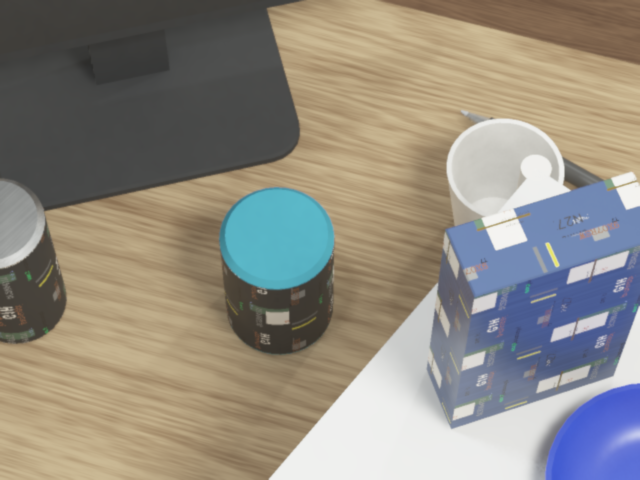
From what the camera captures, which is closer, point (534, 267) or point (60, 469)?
point (534, 267)

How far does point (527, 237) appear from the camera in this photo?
83.5cm

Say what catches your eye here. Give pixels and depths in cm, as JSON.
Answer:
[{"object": "box", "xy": [535, 300], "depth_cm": 84.9}]

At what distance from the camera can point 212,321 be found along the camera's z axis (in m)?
1.239

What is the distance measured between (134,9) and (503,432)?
0.435 meters

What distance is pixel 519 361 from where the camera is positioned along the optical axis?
2.992ft

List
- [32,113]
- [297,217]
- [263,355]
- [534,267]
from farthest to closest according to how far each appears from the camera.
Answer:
[32,113]
[263,355]
[297,217]
[534,267]

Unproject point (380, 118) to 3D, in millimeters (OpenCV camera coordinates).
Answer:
(44, -89, 1315)

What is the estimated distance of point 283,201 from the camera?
1157 mm

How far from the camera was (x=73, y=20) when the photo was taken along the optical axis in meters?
1.223

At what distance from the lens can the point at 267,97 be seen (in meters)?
1.312

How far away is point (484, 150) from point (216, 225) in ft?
0.650

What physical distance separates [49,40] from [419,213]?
0.287 meters

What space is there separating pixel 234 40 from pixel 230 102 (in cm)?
5.4

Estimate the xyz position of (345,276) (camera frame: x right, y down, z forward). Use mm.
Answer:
(18, 26, 1255)

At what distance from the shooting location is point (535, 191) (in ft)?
3.397

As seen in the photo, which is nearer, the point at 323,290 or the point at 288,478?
the point at 288,478

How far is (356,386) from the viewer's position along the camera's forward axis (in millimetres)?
979
